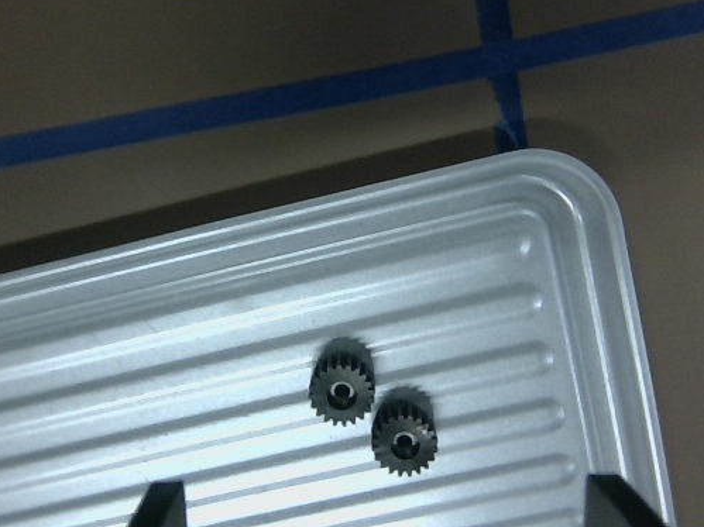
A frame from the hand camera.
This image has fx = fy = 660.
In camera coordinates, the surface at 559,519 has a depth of 23.0 cm.
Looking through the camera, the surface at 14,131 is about 21.2 cm away.
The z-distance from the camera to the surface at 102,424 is 22.5 cm.
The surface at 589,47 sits 20.9 cm from the camera.
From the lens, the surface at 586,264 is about 21.6 cm away.
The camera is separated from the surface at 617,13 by 20.7 cm.
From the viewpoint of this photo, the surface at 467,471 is 22.7 cm away.
